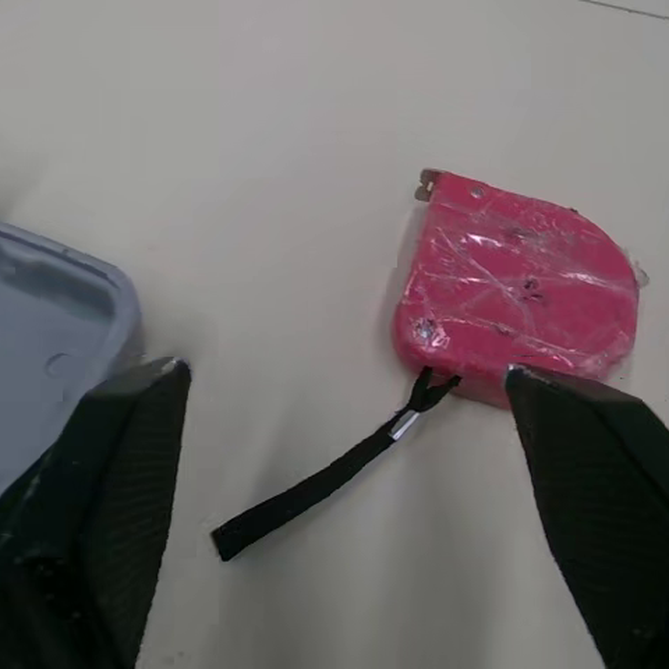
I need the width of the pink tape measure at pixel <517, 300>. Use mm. 55 millimetres
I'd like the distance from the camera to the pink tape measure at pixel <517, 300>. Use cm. 13.2 centimetres
